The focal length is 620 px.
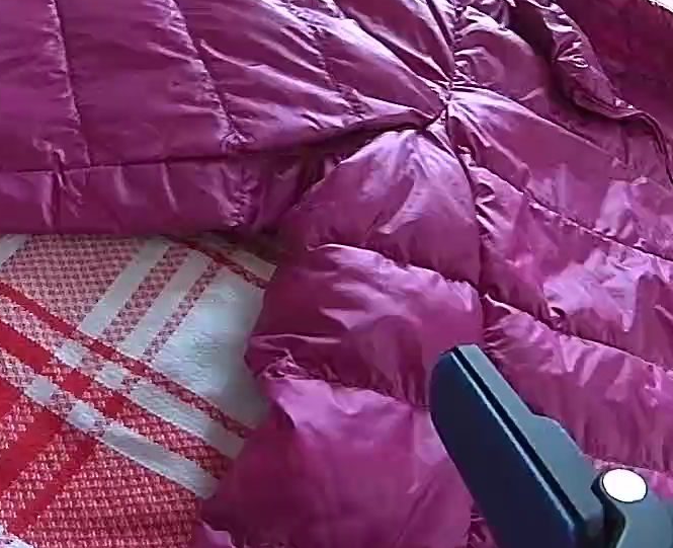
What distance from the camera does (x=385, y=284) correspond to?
17.3 cm

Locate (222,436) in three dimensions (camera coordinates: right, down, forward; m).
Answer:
(-0.029, 0.043, 0.161)

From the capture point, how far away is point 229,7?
0.222 metres

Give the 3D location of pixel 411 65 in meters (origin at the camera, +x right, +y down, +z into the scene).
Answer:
(0.037, -0.092, 0.271)

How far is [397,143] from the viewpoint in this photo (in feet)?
0.700

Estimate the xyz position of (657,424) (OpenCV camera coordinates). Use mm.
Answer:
(111, 54, 188)

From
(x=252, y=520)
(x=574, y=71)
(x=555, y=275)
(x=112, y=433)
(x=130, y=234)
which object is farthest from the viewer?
(x=574, y=71)

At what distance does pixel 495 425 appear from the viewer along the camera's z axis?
0.095 m

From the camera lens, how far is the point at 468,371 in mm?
106

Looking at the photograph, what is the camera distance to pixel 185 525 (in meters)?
0.144

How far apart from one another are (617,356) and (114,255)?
171mm

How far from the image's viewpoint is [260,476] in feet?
0.444

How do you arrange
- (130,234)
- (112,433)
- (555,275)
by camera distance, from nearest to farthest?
(112,433), (130,234), (555,275)

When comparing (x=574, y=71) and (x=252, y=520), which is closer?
(x=252, y=520)

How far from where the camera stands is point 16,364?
152 millimetres

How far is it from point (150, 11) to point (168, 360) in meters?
0.134

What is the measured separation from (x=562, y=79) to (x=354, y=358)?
22.1 cm

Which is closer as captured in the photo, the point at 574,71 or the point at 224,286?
the point at 224,286

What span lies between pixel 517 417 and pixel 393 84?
17.0 centimetres

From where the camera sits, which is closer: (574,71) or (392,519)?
(392,519)

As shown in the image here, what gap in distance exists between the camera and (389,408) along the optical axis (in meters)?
0.157

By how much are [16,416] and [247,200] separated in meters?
0.096

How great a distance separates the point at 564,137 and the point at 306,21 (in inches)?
5.46
